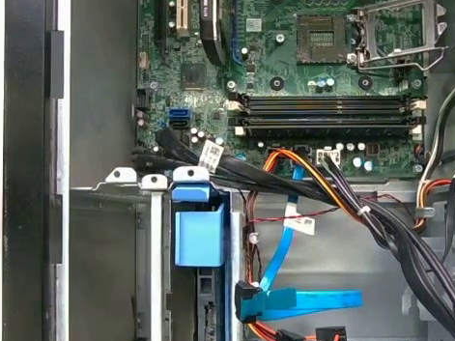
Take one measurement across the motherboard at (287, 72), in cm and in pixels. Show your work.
Actual span: about 24.6 cm
Opposite edges: (137, 67), (424, 78)
Span in pixels = sqrt((424 - 137)^2 + (78 - 67)^2) = 287 px
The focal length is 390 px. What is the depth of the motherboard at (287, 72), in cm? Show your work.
Distance from the camera = focal length * actual span / span in pixels = 390 * 24.6 / 287 = 33.4 cm
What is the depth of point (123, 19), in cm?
30.0
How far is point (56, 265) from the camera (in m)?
0.175
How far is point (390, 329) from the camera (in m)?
0.339
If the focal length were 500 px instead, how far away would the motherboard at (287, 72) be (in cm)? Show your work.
Distance from the camera = focal length * actual span / span in pixels = 500 * 24.6 / 287 = 42.9 cm
